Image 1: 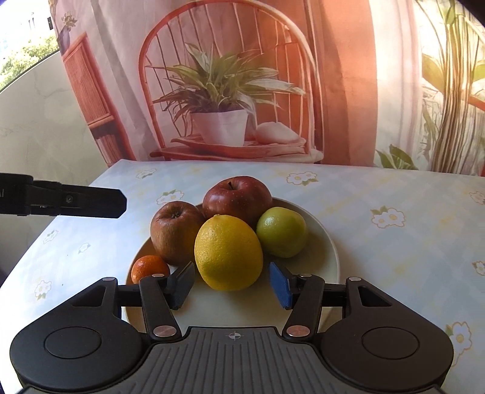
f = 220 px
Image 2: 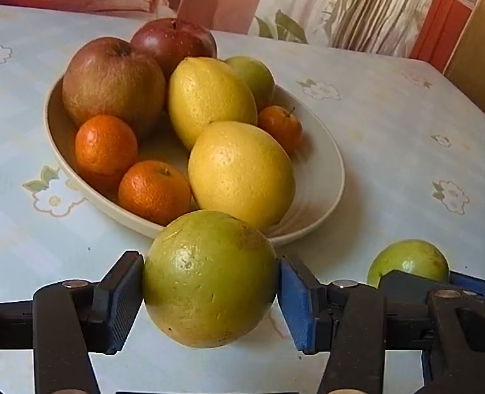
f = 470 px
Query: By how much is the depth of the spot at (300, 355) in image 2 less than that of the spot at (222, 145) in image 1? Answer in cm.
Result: 27.4 centimetres.
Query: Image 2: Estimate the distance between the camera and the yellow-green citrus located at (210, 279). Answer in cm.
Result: ~13.2 centimetres.
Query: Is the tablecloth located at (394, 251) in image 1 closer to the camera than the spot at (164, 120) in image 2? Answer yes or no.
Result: Yes.
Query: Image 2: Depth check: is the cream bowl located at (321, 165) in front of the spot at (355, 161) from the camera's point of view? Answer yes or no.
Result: Yes.
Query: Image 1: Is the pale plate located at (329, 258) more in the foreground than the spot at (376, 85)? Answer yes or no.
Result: Yes.
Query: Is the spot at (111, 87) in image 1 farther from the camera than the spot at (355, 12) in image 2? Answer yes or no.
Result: No.
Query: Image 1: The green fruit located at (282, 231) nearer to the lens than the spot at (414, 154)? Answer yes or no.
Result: Yes.
